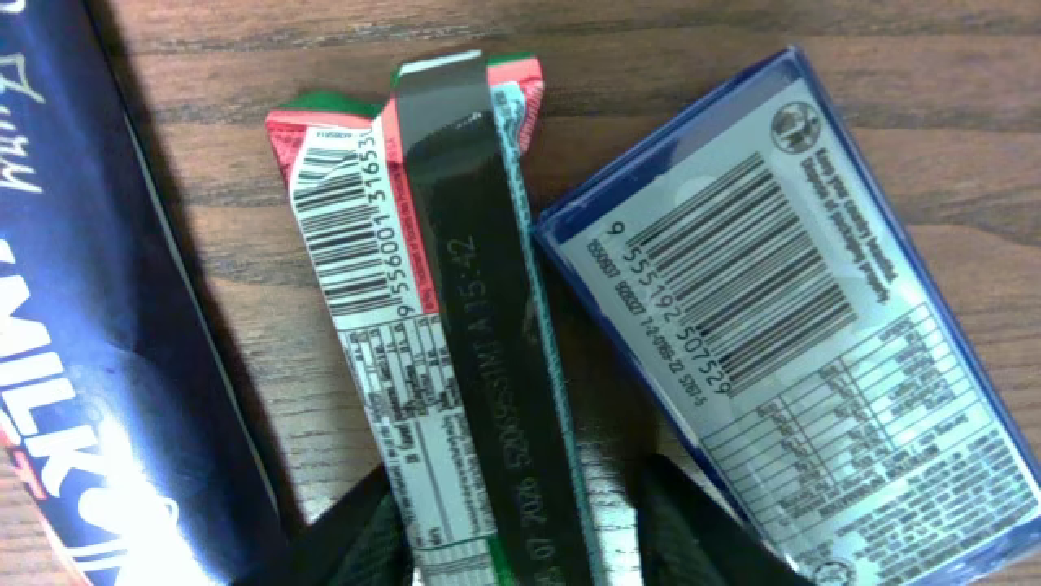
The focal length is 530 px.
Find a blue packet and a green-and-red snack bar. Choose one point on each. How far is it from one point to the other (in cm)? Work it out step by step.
Blue packet: pixel (797, 310), depth ≈ 6.7 cm
Green-and-red snack bar: pixel (350, 279), depth ≈ 6.7 cm
Difference in the image plane ≈ 5.7 cm
Depth difference = 6.7 − 6.7 = 0.0 cm
Distance = √(difference in the image plane² + depth difference²) = √(5.7² + 0.0²) = 5.7 cm
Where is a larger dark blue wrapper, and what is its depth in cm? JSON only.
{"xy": [98, 293], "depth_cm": 7.4}
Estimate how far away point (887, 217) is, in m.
0.065
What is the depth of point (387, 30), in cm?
8.1
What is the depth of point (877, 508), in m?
0.073
